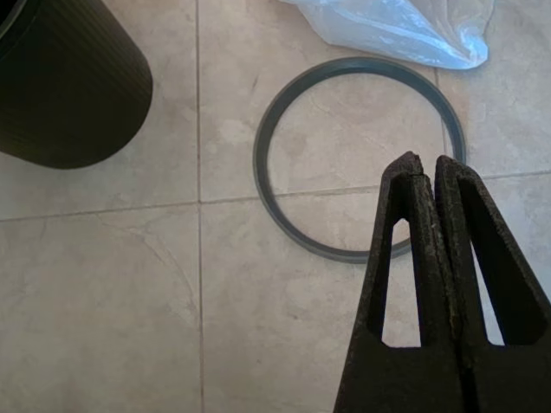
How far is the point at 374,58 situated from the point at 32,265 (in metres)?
0.487

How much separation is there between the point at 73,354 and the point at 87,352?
0.017 meters

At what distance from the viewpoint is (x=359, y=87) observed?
69.3 cm

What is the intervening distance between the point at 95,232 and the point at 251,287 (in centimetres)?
20.5

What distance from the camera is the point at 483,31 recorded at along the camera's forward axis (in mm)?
650

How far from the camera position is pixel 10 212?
757 mm

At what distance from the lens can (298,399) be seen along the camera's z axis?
2.087ft

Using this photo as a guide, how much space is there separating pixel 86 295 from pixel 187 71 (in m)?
0.301

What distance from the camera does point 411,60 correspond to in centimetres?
67.0

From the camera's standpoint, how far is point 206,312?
0.681m

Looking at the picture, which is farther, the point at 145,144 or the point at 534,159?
the point at 145,144

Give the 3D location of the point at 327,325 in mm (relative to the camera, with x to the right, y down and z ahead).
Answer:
(61, 138, 646)

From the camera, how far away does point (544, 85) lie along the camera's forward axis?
2.098 ft

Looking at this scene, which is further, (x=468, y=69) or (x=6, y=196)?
(x=6, y=196)

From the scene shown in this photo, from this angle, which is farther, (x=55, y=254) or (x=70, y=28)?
(x=55, y=254)

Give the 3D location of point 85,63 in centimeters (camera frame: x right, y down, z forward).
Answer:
(-18.0, -14.0, 58.2)

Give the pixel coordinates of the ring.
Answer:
(261, 158)

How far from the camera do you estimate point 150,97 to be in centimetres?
73.7
